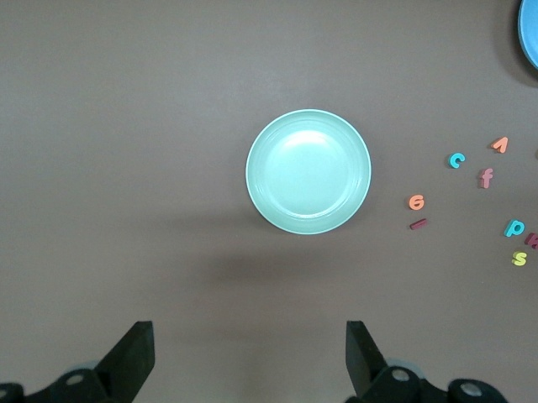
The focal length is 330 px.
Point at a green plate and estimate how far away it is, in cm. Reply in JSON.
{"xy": [308, 167], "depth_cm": 53.2}
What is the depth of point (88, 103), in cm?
51.1
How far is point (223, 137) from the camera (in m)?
0.526
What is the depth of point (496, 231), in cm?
56.7
